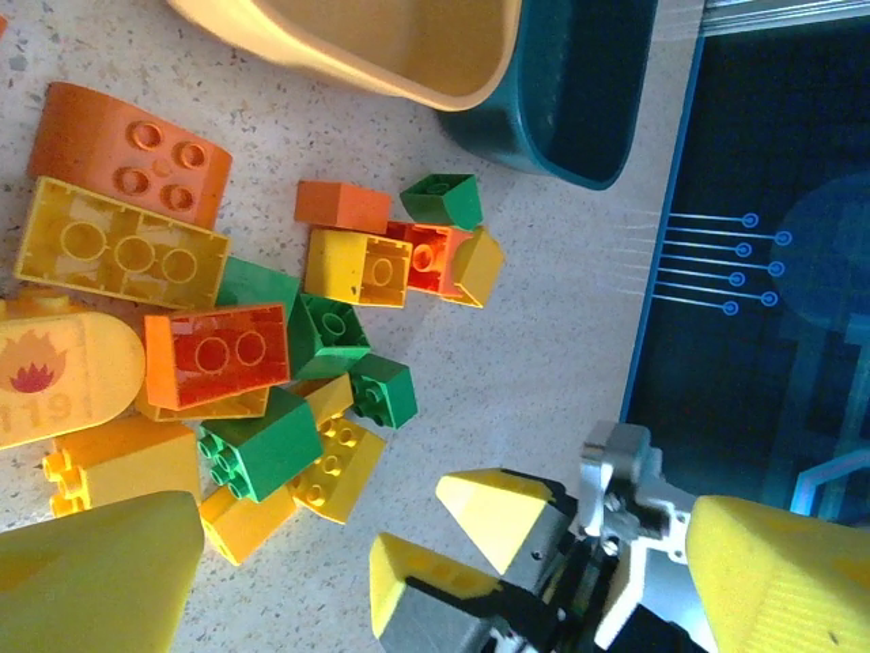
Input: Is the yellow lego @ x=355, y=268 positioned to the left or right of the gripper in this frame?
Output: left
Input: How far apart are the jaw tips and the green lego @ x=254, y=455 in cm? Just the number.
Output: 15.1
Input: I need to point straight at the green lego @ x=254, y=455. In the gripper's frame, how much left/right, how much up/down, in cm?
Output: left by 7.9 and down by 7.6
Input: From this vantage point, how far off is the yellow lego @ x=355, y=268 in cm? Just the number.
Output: 23.5
